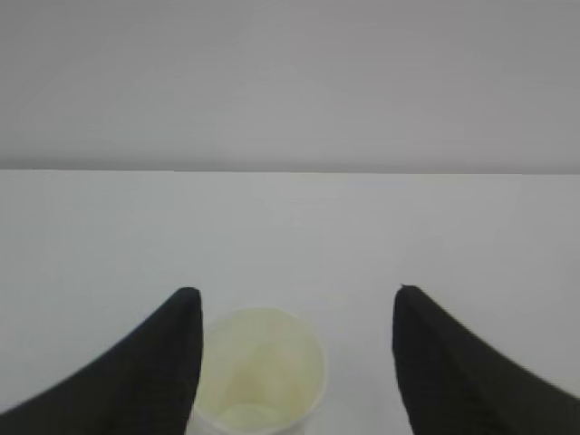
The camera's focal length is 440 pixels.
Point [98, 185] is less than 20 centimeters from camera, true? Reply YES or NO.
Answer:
NO
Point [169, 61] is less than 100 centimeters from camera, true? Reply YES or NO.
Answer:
YES
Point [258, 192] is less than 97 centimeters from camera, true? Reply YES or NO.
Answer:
YES
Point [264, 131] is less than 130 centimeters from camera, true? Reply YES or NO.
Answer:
YES
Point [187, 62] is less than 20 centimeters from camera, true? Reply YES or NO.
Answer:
NO
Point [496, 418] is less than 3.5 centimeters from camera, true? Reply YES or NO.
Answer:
NO
